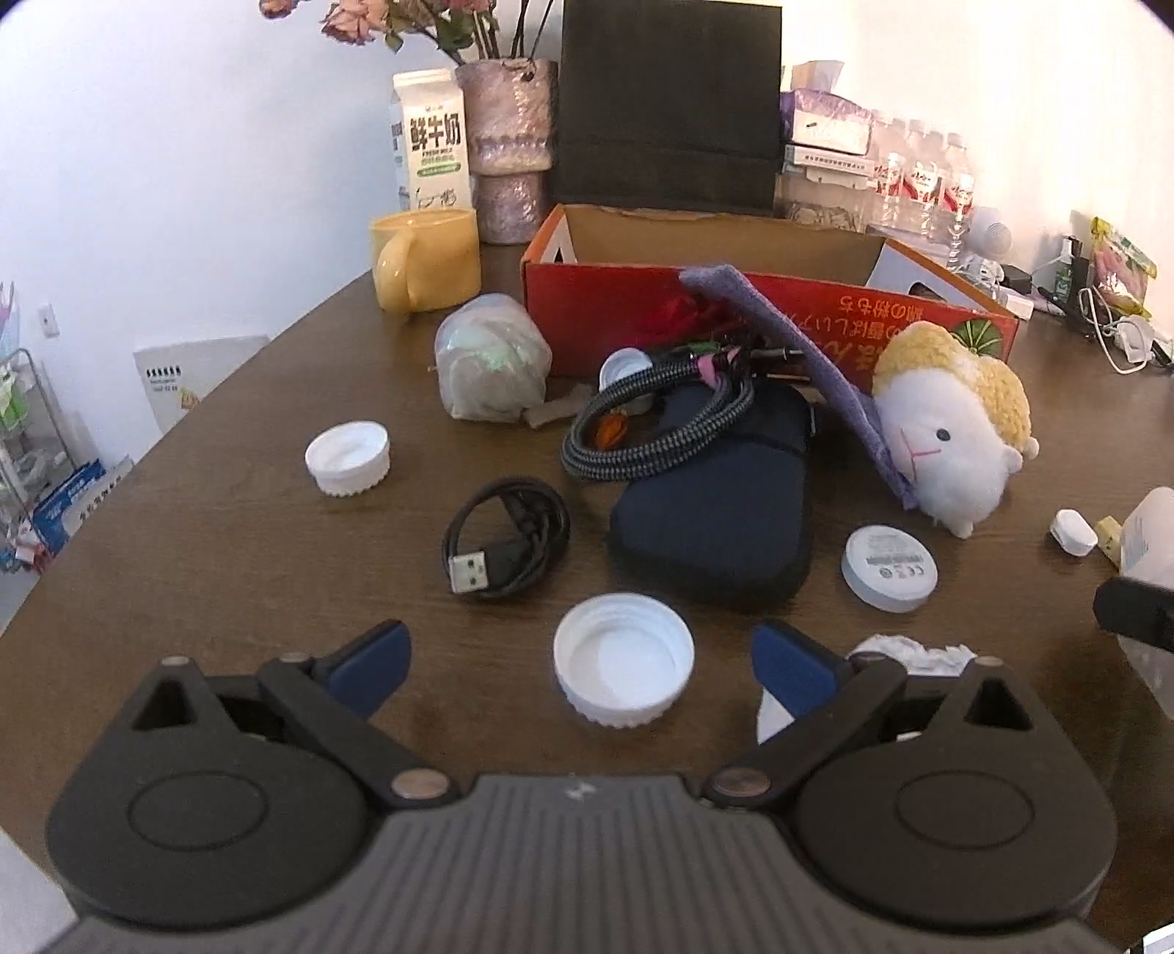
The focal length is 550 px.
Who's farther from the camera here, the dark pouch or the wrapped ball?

The wrapped ball

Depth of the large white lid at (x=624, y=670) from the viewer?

0.154 m

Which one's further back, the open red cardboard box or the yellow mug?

The yellow mug

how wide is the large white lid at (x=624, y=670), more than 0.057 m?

No

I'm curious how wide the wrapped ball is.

0.060 m

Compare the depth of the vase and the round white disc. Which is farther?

The vase

